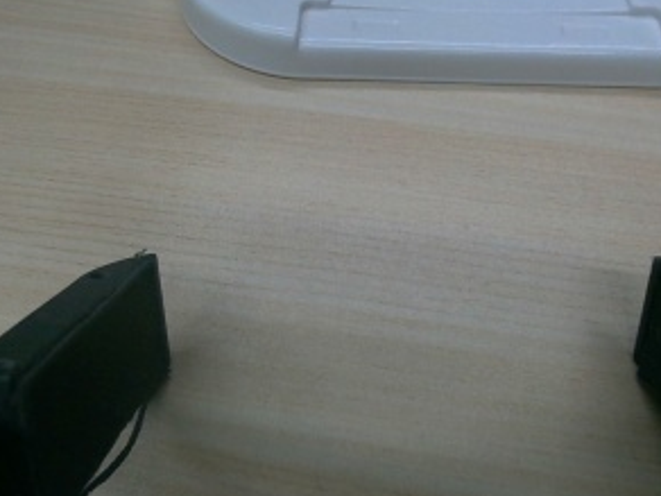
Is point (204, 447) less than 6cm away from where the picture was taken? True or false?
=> False
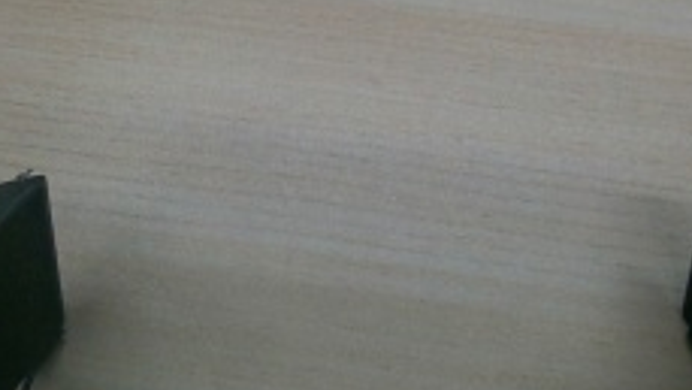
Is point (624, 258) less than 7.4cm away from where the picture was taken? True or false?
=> False
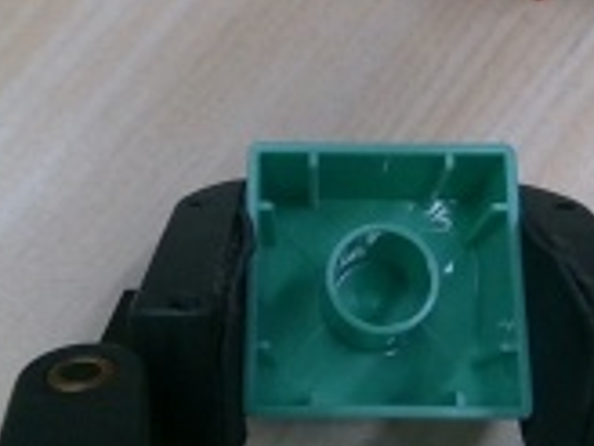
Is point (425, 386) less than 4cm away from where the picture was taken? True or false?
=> False
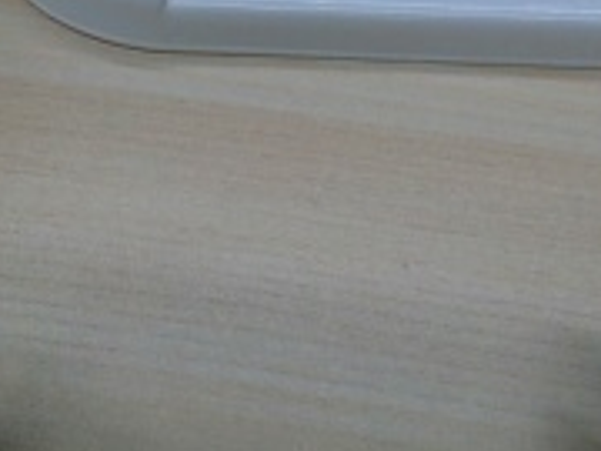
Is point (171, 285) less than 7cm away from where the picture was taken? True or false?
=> False
